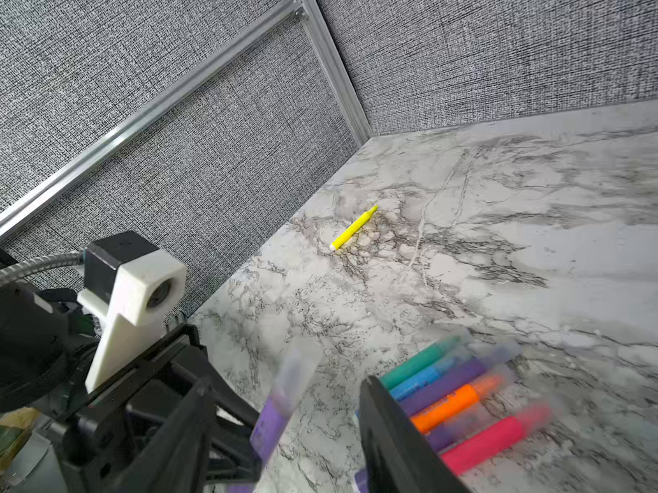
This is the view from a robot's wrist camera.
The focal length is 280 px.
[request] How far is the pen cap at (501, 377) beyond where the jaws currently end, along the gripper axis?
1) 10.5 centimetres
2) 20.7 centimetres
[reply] 1
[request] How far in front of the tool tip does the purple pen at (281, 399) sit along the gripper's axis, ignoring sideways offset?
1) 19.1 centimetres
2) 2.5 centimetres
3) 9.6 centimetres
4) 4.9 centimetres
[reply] 2
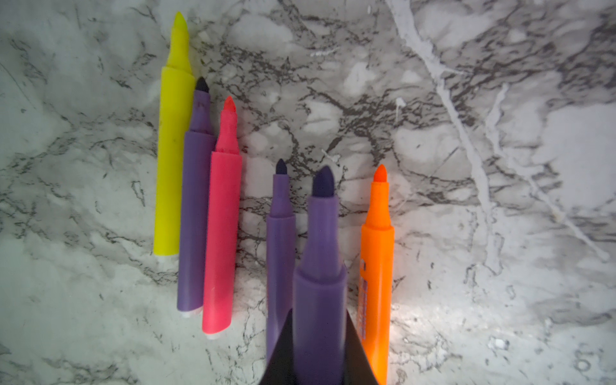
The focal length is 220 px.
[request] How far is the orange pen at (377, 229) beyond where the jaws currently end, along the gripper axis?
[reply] 1.7 centimetres
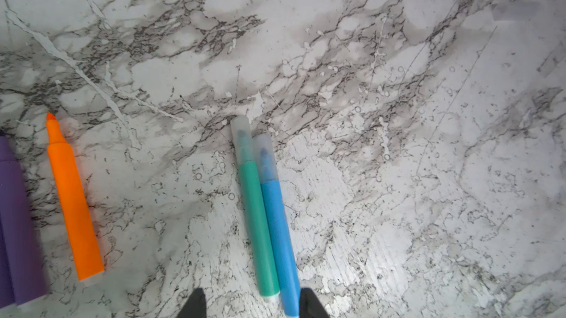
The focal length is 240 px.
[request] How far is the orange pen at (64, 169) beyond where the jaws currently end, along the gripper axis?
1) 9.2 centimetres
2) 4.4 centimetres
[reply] 1
